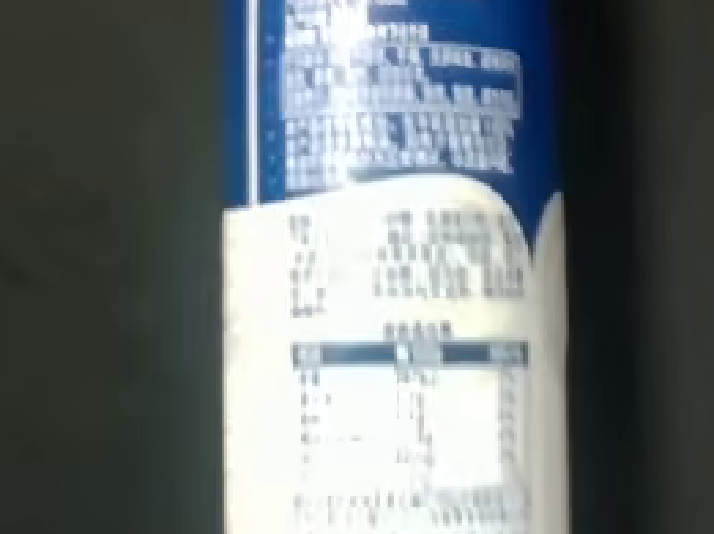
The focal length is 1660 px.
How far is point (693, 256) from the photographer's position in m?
0.268

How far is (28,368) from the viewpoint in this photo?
27.1 cm

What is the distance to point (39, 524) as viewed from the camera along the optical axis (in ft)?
0.884

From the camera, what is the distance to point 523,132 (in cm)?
22.8

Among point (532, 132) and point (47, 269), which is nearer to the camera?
point (532, 132)

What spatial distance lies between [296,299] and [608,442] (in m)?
0.071

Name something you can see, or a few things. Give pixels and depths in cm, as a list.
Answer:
- bottle (400,475): 21.8 cm

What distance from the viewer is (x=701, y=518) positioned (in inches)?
10.50

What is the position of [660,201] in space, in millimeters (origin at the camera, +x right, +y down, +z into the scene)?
(48, -10, 269)

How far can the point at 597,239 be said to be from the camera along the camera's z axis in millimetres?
269

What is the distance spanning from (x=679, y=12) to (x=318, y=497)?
0.103 metres

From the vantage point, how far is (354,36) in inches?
8.73

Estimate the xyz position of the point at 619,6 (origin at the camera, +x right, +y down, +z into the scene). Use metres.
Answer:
(0.041, -0.041, 0.270)

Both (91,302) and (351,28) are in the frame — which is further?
(91,302)

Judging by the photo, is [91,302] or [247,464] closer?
[247,464]

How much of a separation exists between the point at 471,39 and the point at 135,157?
7.2cm

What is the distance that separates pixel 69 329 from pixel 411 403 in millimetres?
76

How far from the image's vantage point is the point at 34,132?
273 millimetres
